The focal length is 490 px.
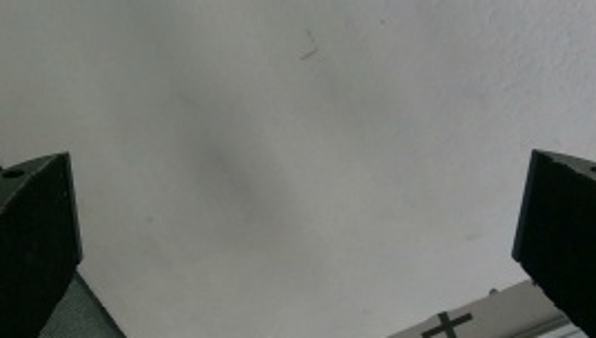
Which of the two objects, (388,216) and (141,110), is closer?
(141,110)

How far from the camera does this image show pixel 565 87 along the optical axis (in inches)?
6.09

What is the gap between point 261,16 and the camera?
13.4 centimetres

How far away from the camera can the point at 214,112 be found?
0.465 ft

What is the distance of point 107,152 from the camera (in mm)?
141

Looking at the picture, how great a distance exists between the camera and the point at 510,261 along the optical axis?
17.3cm

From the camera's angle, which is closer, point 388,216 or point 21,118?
point 21,118

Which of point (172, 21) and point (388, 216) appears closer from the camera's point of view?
point (172, 21)

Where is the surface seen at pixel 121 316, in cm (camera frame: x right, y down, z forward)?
(-6.0, 5.0, 16.0)

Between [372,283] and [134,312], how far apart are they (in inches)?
3.20

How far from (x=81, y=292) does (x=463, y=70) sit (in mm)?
142

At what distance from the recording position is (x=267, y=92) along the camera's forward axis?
142mm

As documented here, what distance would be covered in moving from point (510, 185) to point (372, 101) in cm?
5.5

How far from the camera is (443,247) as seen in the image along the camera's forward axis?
0.551 feet

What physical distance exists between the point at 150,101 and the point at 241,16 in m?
0.036

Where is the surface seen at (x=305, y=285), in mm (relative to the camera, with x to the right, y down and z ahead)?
(2, 39, 166)

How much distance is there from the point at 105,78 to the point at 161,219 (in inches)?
1.84

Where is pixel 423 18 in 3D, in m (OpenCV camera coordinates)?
(0.035, -0.043, 0.141)

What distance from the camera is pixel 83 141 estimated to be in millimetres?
139

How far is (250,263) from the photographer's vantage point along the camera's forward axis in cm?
16.0

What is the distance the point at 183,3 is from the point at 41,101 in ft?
0.166
